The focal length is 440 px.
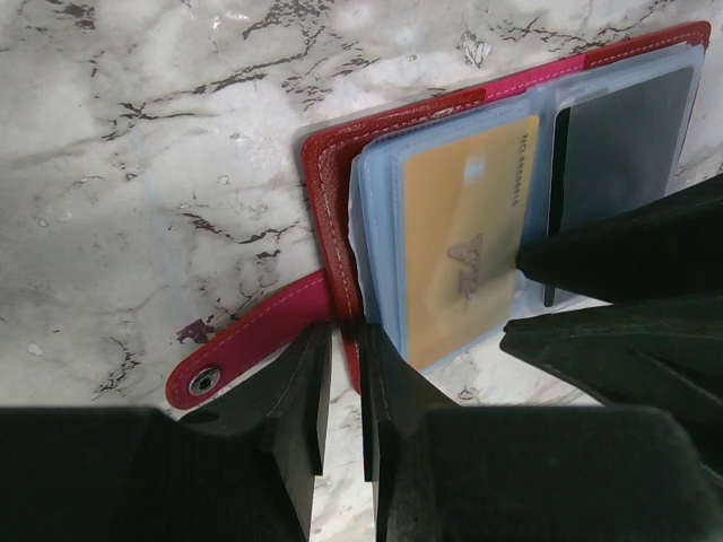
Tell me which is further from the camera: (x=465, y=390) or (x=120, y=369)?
(x=465, y=390)

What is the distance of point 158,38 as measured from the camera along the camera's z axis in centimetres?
9.2

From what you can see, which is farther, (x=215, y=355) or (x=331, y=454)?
(x=331, y=454)

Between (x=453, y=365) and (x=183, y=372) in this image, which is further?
(x=453, y=365)

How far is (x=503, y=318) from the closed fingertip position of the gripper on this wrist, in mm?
72

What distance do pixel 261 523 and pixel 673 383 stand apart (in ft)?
0.387

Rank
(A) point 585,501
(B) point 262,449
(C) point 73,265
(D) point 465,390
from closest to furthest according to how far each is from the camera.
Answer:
(A) point 585,501 < (B) point 262,449 < (C) point 73,265 < (D) point 465,390

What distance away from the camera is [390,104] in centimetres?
12.3

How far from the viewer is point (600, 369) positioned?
0.132 metres

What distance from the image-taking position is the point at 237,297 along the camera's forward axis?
13.2 centimetres

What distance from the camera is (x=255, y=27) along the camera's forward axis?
0.099 metres

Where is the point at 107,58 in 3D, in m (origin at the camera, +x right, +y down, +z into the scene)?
(-0.053, -0.045, 0.090)

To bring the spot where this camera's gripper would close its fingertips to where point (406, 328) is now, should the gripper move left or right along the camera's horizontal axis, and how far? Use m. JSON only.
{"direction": "right", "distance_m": 0.021}

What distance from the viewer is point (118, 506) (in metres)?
0.035

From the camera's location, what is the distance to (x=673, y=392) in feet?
0.415

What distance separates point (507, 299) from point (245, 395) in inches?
4.87

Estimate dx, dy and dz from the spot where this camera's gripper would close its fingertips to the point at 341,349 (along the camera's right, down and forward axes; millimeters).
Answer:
(-2, 8, 12)

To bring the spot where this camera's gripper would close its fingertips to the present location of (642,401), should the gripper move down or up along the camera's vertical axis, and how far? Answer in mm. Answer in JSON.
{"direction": "down", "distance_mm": 19}

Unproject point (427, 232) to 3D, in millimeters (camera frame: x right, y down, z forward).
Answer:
(19, -14, 136)

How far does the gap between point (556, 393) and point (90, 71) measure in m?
0.264

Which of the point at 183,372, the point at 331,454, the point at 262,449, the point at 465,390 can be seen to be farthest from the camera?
the point at 465,390

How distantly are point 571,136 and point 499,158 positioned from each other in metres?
0.028

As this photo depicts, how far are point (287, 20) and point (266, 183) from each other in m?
0.039

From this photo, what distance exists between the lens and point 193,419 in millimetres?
72

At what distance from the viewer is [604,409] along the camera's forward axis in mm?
34

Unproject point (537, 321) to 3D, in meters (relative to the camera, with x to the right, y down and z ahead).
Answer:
(0.053, 0.014, 0.137)

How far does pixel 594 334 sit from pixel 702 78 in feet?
0.437
